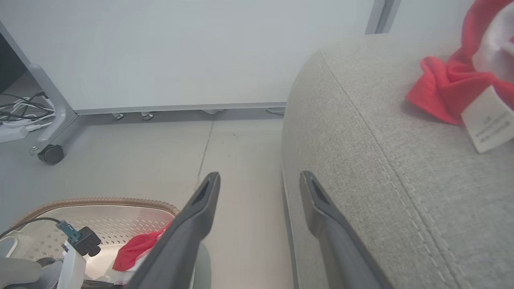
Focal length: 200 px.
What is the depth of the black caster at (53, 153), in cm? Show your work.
Physical span ~ 6.3 cm
Edges: (44, 161), (61, 147)
Span in pixels = sqrt((61 - 44)**2 + (161 - 147)**2) = 22 px
Distance = focal length * physical span / span in pixels = 200 * 6.3 / 22 = 57.3 cm
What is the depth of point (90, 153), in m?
0.630
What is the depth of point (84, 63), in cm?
55.1
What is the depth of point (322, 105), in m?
0.222
